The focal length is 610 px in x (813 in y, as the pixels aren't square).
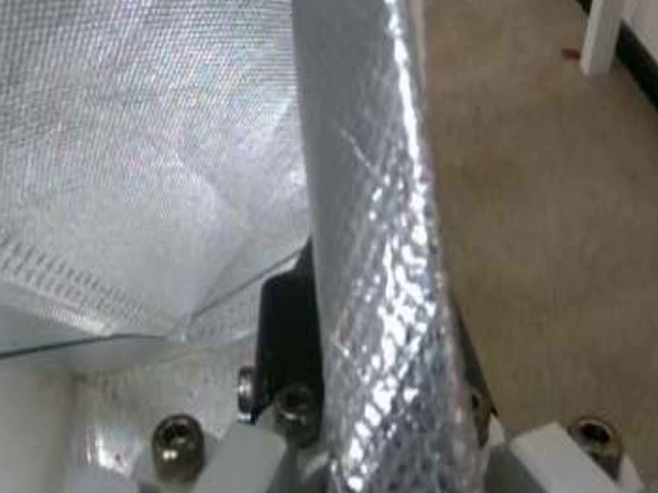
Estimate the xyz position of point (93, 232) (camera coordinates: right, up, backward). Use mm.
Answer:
(-73, 3, -181)

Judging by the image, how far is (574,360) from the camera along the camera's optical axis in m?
0.86

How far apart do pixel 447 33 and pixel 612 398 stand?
67.6 cm

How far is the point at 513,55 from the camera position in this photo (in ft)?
4.01

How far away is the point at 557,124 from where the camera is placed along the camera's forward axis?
3.654 feet

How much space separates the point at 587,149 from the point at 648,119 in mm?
132

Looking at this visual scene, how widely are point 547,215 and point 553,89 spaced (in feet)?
0.84

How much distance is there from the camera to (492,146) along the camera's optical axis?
43.02 inches

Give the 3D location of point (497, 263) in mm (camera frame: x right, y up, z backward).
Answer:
(263, -21, -957)

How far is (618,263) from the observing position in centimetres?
94.7

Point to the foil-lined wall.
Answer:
(375, 225)

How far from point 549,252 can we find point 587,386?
186mm

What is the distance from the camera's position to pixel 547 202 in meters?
1.02

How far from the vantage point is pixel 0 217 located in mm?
162

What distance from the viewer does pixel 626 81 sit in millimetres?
1164
